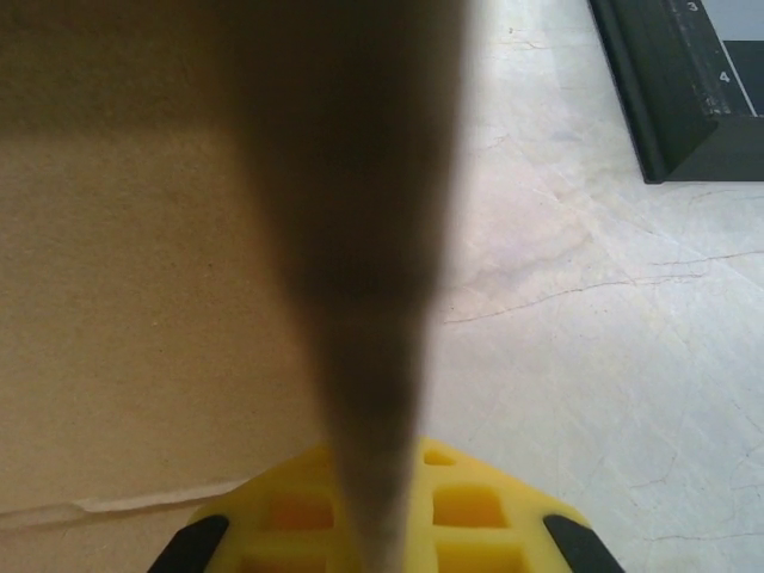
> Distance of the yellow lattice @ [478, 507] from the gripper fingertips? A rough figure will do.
0.03 metres, roughly.
